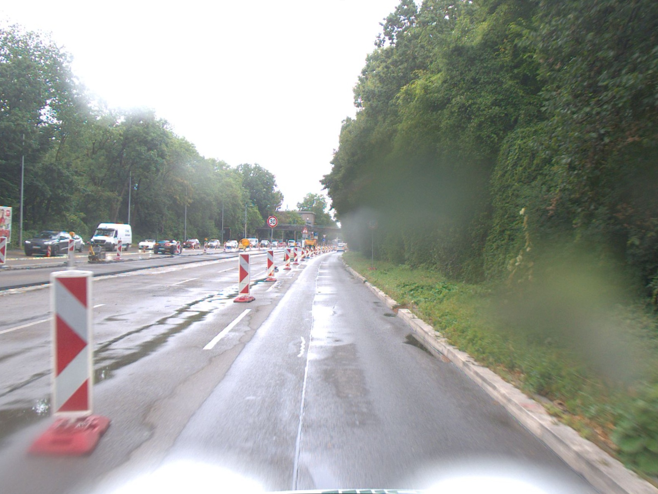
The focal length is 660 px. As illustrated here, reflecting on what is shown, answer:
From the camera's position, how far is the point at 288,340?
10.7 meters

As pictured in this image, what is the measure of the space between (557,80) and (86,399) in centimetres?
1137

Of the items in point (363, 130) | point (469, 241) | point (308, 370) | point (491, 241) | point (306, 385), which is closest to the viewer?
point (306, 385)

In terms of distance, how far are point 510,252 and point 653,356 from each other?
10560mm

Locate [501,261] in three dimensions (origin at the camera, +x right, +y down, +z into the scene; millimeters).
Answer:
(4837, 395, 18556)

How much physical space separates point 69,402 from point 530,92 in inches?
743

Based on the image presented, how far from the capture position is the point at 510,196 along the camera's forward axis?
1867cm

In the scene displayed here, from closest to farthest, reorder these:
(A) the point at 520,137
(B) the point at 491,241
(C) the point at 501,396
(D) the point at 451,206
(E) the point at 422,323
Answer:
(C) the point at 501,396
(E) the point at 422,323
(A) the point at 520,137
(B) the point at 491,241
(D) the point at 451,206

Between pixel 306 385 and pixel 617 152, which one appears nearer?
pixel 306 385

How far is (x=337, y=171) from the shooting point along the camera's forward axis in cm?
6168

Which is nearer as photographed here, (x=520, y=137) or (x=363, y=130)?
(x=520, y=137)

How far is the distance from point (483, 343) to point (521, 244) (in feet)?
27.4

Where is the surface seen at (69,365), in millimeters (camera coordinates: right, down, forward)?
(-2007, 876, 5179)

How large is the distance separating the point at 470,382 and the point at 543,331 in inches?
94.0

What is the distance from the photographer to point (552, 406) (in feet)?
19.1

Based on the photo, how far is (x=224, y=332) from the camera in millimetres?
11445

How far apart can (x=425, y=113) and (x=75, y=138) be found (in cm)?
4099

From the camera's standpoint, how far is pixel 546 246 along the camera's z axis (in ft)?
51.6

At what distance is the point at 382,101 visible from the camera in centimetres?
3916

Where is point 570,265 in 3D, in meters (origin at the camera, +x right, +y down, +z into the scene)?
(5.59, 0.41, 15.31)

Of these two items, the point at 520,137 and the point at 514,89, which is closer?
the point at 520,137

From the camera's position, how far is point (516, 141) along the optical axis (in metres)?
18.6

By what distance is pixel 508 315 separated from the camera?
1130 cm
